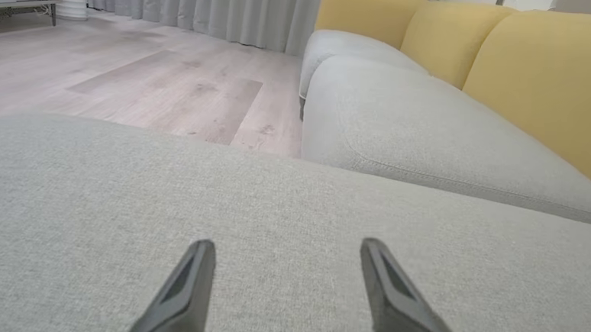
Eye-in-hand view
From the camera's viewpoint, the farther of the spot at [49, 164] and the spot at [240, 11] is the spot at [240, 11].
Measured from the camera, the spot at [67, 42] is 88 inches away.
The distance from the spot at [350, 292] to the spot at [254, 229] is 3 inches.
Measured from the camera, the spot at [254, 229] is 11 inches away.
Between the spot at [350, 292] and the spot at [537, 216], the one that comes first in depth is the spot at [350, 292].
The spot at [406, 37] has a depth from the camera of 105 inches.
